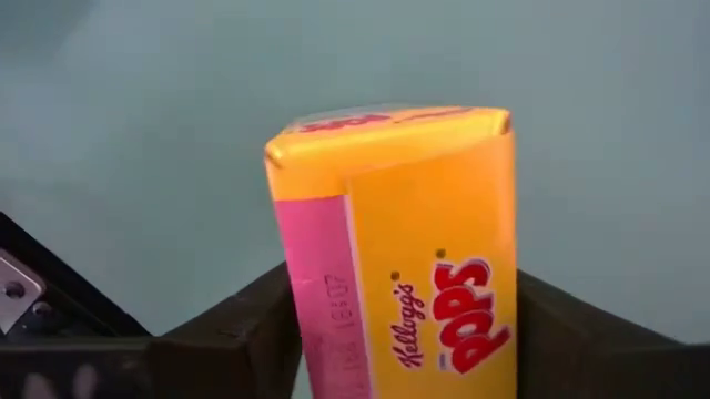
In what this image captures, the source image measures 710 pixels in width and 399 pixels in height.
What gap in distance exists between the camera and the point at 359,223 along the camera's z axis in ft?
0.212

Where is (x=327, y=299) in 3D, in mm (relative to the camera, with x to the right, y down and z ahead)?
(-6, 18, 69)

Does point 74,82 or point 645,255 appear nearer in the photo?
point 74,82

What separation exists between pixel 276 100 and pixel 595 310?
0.495ft

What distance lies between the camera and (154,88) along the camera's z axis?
0.557 ft

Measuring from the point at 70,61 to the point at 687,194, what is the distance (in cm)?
31.4

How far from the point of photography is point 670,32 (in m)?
0.164

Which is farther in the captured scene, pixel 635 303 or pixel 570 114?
pixel 635 303

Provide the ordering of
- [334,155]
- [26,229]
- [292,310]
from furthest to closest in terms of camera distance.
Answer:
[26,229]
[292,310]
[334,155]

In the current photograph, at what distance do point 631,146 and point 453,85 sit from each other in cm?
9.7

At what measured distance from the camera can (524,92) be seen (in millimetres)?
171

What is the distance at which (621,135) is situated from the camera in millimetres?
178

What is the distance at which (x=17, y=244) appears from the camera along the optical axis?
18.5cm

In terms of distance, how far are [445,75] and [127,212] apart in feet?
0.580

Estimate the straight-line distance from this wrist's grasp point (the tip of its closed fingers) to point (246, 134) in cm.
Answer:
10.7

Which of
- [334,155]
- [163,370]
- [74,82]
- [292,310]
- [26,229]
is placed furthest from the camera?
[26,229]

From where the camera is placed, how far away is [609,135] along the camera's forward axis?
0.178 m

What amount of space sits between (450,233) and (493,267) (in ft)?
0.037

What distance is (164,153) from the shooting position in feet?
0.589

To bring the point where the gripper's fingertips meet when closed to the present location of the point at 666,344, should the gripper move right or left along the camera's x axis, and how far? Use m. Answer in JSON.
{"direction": "right", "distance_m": 0.037}

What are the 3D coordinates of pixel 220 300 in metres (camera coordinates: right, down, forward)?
(-0.079, 0.056, 0.205)

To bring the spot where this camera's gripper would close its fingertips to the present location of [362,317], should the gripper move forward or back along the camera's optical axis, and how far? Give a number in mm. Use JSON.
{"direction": "back", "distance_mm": 40}

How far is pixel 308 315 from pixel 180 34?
154mm

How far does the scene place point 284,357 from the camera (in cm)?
7.8

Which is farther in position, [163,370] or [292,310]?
[292,310]

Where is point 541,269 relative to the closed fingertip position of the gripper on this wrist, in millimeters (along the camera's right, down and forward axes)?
(92, 18, 90)

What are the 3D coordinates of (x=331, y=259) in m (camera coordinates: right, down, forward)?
(-0.005, 0.010, 0.066)
